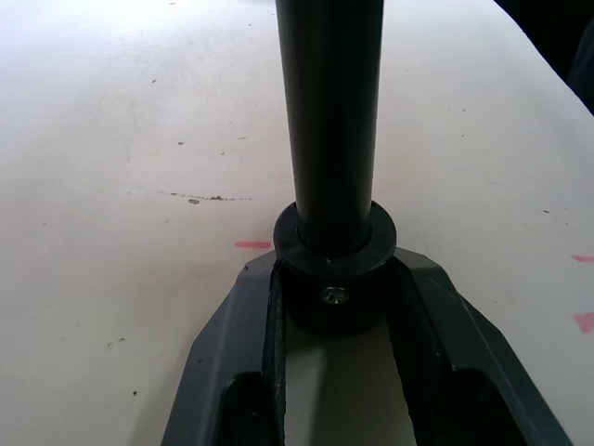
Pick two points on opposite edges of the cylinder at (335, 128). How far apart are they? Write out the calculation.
Real span: about 1.5 cm
Endpoints: (290, 128), (375, 128)
Apparent span = 375 - 290 = 85 px
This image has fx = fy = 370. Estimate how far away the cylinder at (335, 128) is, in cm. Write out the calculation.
Distance from the camera = focal length * real span / apparent span = 370 * 1.5 / 85 = 6.5 cm
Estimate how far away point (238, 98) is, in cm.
18.4
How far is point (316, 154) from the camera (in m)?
0.07
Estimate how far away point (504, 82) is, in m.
0.20
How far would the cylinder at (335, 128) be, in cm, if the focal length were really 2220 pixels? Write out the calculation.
Distance from the camera = focal length * real span / apparent span = 2220 * 1.5 / 85 = 39.2 cm
